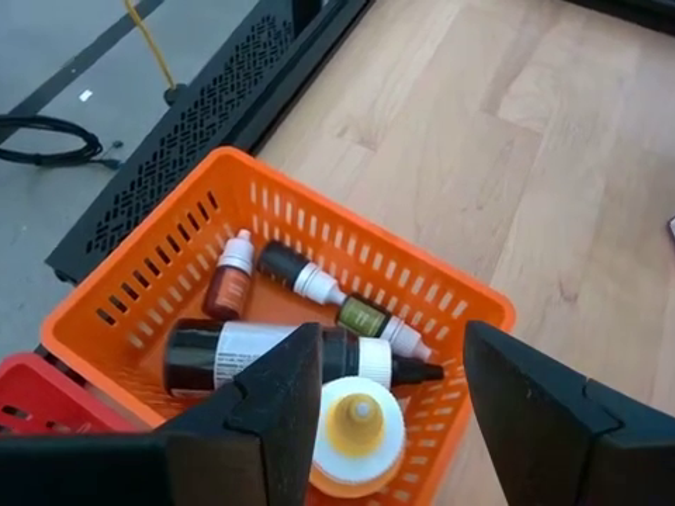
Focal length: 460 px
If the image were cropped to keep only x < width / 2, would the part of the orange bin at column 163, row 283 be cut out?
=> no
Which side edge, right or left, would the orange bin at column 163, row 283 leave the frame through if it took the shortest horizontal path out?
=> left
